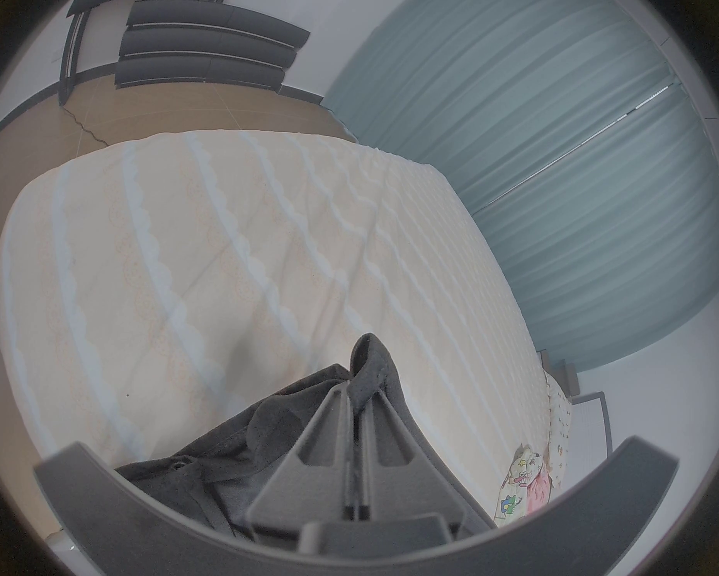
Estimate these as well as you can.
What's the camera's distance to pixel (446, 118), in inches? 41
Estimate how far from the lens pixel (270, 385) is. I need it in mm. 138
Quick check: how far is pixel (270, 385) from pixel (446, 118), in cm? 166
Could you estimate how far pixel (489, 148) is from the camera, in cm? 99
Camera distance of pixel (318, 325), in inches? 7
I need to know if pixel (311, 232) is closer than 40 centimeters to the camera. Yes
